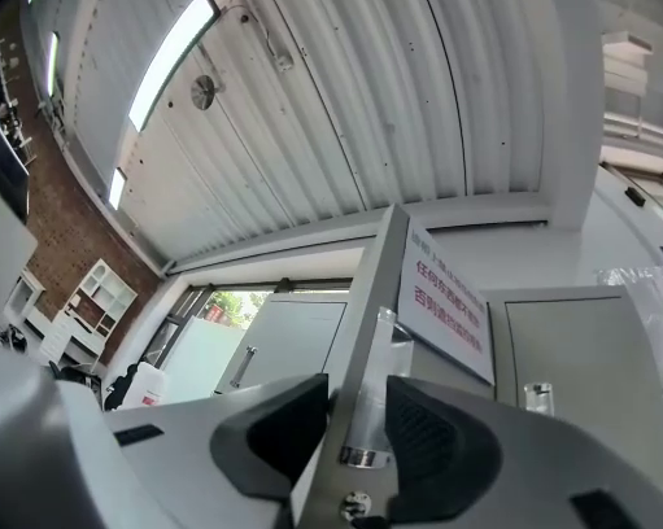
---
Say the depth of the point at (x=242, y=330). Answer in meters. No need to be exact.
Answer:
1.8
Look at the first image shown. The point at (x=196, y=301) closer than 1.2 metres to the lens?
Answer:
No
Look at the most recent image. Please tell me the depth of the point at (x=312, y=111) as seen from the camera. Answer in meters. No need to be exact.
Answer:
1.1
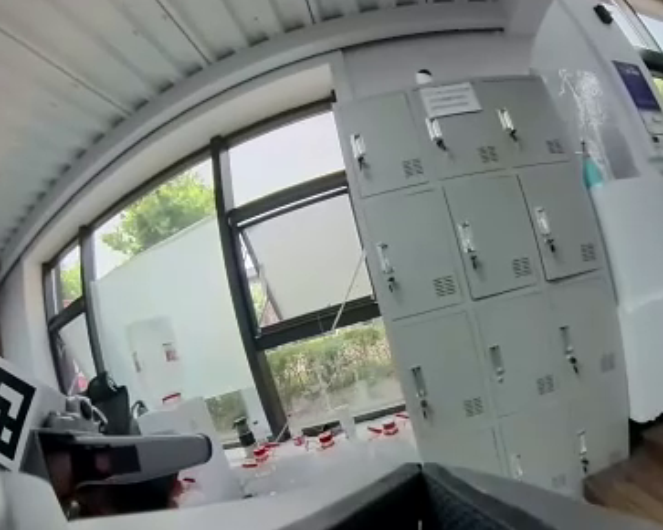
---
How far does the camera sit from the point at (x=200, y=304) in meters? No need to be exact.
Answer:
2.0
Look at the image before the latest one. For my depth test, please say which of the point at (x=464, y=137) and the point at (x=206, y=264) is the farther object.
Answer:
point at (x=206, y=264)
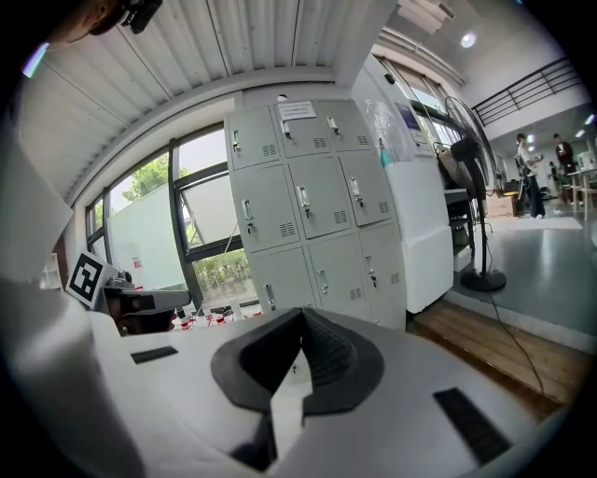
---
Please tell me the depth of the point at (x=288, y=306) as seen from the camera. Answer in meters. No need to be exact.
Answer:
0.7
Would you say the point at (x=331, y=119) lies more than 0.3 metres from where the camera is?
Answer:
Yes
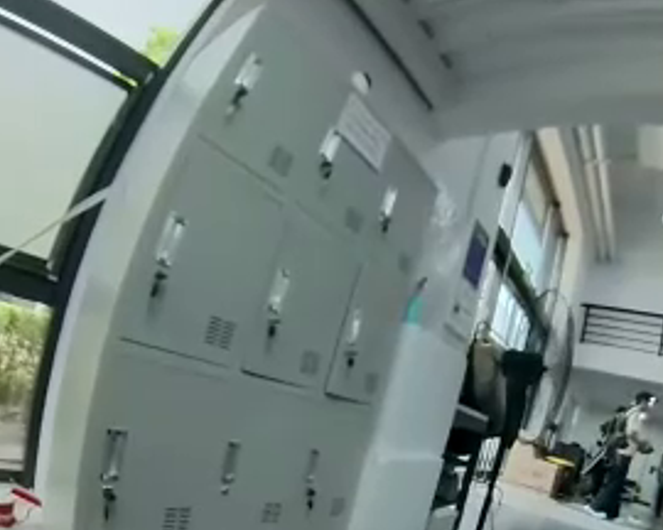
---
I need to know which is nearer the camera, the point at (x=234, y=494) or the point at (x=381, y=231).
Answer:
point at (x=234, y=494)
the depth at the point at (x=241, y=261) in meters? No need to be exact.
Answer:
0.9
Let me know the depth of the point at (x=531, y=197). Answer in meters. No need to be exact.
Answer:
4.5
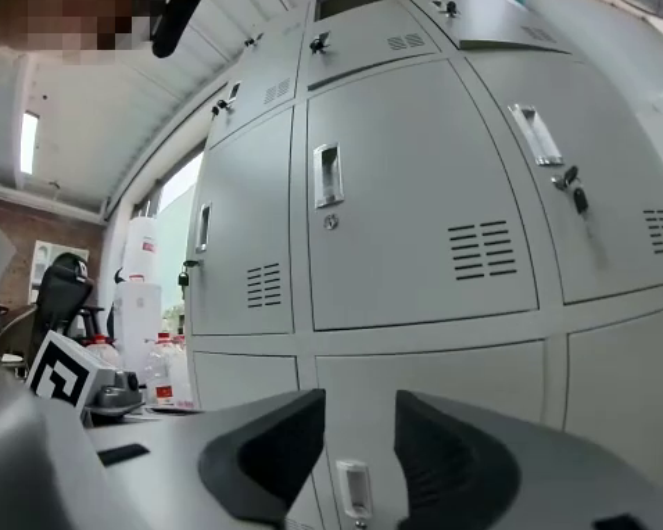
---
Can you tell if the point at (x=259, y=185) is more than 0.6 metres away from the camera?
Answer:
No
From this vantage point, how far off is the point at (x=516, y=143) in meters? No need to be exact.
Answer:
0.2
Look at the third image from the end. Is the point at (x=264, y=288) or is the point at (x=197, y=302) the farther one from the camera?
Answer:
point at (x=197, y=302)
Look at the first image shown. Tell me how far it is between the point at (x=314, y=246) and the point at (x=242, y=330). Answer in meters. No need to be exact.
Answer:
1.1
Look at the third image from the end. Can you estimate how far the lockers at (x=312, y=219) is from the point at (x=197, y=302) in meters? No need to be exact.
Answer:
1.5
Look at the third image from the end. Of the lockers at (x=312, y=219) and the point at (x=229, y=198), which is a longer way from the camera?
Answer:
point at (x=229, y=198)
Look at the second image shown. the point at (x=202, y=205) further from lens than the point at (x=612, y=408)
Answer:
Yes
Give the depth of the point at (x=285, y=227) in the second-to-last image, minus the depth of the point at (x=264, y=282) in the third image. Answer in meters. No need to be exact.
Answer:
0.3
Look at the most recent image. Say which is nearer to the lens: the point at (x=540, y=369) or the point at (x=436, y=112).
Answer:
point at (x=540, y=369)
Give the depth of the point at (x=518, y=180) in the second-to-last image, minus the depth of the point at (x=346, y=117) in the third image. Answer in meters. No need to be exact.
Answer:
3.2
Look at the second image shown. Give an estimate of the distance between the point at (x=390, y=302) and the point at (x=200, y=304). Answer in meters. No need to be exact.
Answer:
1.6
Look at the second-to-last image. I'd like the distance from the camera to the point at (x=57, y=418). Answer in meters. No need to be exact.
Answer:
0.8
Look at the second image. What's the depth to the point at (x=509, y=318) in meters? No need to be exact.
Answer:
0.8
